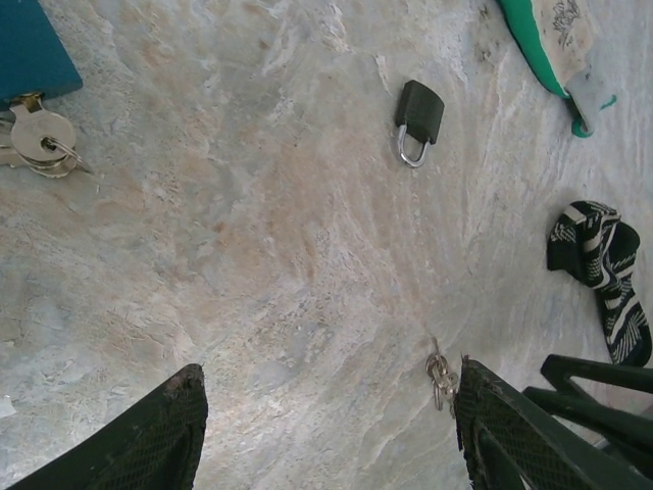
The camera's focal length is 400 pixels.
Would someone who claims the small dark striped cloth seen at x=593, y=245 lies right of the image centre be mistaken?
No
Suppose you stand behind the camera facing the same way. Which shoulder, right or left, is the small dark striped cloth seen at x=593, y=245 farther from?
Left
